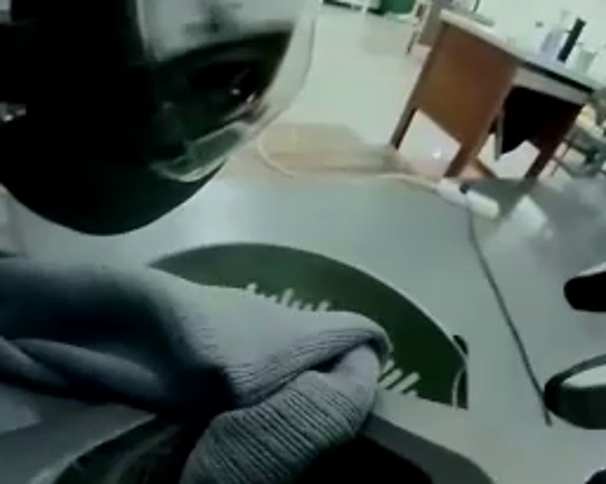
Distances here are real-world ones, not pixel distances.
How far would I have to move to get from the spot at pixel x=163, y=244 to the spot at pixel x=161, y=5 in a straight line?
Roughly 54.7 centimetres.

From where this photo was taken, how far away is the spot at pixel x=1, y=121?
Roughly 15.9 centimetres.

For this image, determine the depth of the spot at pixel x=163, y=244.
Roughly 66.4 centimetres.

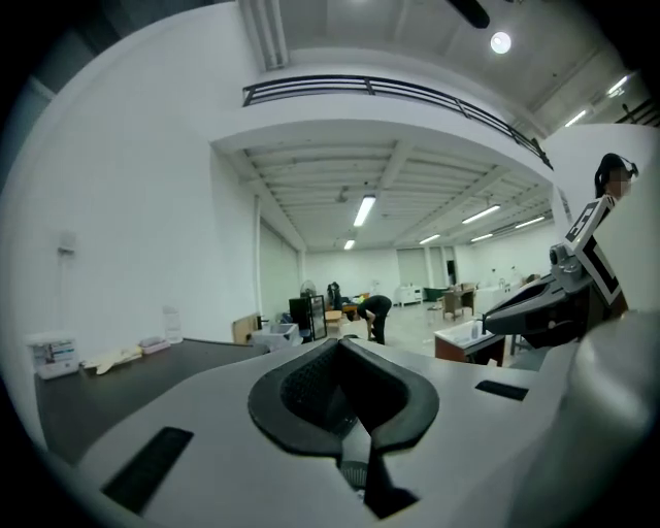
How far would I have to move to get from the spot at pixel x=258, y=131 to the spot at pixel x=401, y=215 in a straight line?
Roughly 368.4 centimetres.

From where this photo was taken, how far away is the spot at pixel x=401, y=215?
Roughly 384.7 centimetres.

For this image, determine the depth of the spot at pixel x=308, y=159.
Roughly 189.6 centimetres.

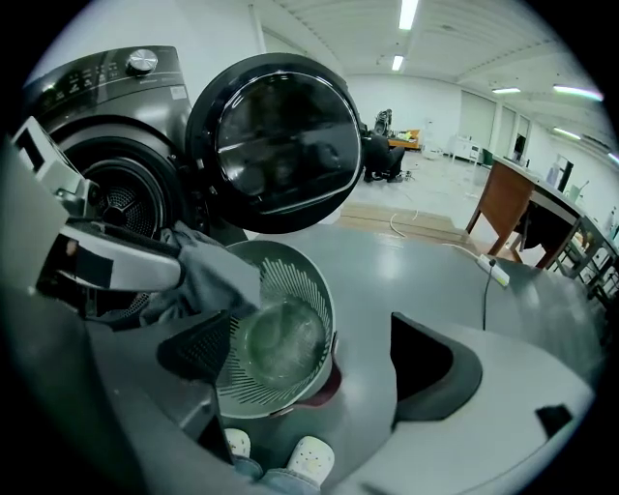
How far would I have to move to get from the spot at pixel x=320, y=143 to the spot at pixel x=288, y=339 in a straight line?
Roughly 56.6 centimetres.

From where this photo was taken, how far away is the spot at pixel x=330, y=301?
Roughly 20.8 centimetres.

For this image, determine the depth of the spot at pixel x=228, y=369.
Roughly 28.8 centimetres.

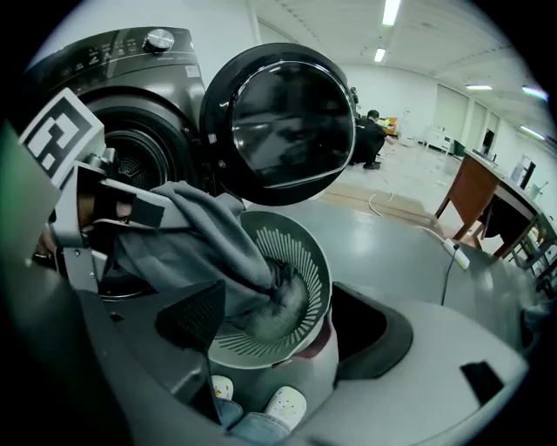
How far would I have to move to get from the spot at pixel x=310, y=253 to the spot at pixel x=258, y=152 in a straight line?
Roughly 26.3 centimetres.

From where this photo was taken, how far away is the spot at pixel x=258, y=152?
Roughly 27.6 centimetres.

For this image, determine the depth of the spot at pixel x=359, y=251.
Roughly 52.2 centimetres.

